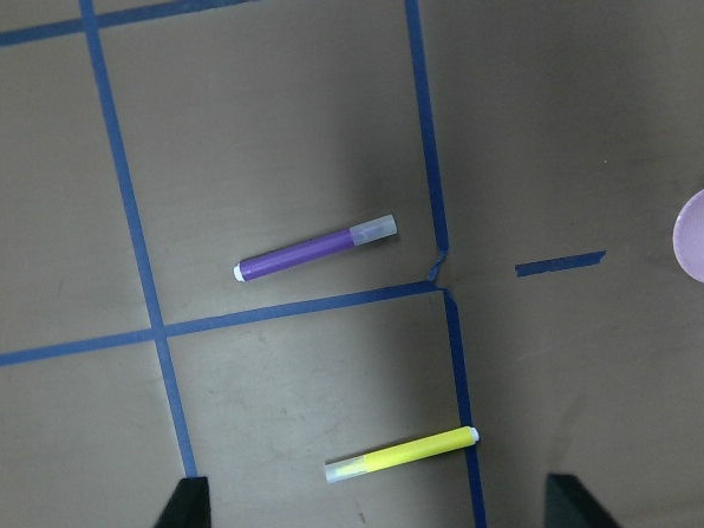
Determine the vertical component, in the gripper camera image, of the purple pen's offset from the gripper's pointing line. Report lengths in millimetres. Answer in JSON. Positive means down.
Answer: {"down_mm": -64}
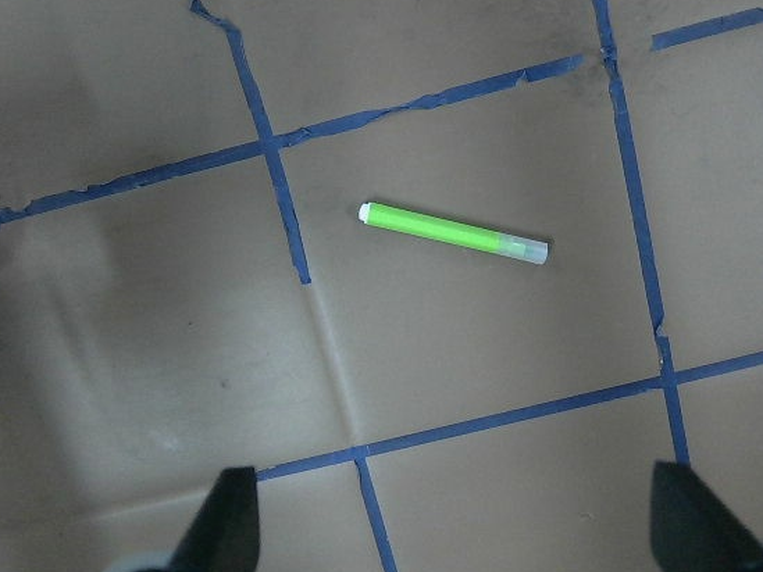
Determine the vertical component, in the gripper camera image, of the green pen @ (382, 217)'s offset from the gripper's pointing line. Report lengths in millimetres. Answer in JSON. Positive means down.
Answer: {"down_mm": -52}
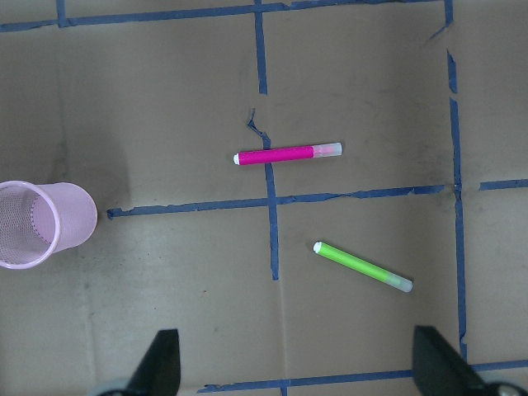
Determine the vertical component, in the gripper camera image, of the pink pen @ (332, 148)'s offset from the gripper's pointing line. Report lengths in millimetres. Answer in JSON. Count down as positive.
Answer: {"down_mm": -90}
